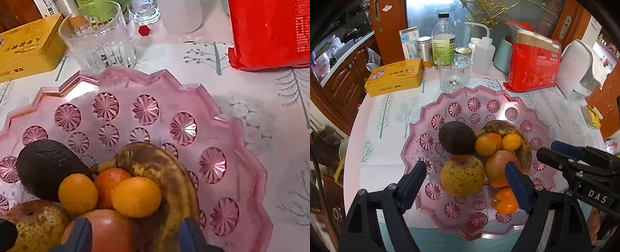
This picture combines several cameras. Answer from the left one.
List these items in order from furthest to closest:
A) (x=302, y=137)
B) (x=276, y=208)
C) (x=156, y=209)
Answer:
1. (x=302, y=137)
2. (x=276, y=208)
3. (x=156, y=209)

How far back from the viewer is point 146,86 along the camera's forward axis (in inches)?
9.48

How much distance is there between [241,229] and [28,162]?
0.610 ft

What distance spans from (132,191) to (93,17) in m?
0.30

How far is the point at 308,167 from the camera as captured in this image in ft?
0.73

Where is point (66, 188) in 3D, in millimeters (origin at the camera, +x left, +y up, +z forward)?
(70, -49, 190)

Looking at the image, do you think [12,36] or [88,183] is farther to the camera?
[12,36]

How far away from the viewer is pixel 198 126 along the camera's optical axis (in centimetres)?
21.4

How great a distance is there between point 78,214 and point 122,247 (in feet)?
0.16

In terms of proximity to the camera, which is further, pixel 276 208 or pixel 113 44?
pixel 113 44

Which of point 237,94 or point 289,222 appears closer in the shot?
point 289,222

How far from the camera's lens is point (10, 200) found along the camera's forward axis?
0.751 ft

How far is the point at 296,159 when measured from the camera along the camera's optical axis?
0.758 ft

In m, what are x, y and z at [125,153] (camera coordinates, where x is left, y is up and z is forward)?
(0.027, -0.025, 0.230)

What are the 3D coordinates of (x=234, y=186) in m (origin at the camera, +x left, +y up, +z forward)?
(-0.058, -0.043, 0.177)

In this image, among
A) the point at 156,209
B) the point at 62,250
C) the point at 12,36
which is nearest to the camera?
the point at 62,250

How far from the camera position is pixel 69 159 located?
0.22 metres

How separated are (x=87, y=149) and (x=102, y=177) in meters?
0.06

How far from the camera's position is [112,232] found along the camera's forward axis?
6.50 inches

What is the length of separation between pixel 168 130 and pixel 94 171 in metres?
0.08

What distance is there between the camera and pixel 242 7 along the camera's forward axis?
244 millimetres

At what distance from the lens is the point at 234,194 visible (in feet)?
0.58

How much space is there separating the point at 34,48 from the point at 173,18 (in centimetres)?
21.3
